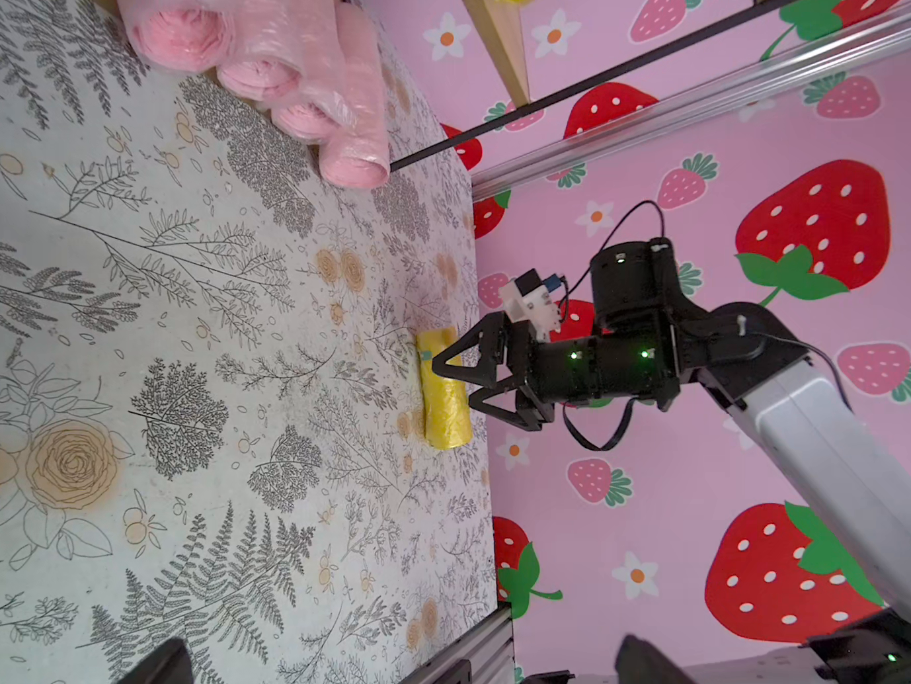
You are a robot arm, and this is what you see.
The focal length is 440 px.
Q: If the rule is 'grab the pale pink roll at (299, 118) unless it is closer to the camera than the yellow roll at (449, 425)', should the pale pink roll at (299, 118) be grabbed? Format: JSON
A: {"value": "no"}
Q: If the gripper swept sideways toward the yellow roll at (449, 425), which of its sides, right or left, would the gripper reach first, as seen from the camera? Format: JSON
A: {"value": "left"}
Q: If the photo is cropped starting at the upper edge, would the pink trash-bag roll at (180, 25) be removed before the yellow roll at (449, 425)? Format: JSON
A: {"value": "yes"}
Q: Panning which way, right or left, would be a mistake if you want the pale pink roll at (299, 118) centred in the shot? Format: JSON
A: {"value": "right"}
Q: When swapping the pink trash-bag roll at (180, 25) and the yellow roll at (449, 425), which object travels toward the right of the frame: the yellow roll at (449, 425) or the pink trash-bag roll at (180, 25)? Format: JSON
A: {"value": "the pink trash-bag roll"}
Q: After a top-bottom mirror of this image, would the pale pink roll at (299, 118) sit in the left or right half? Format: JSON
A: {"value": "left"}
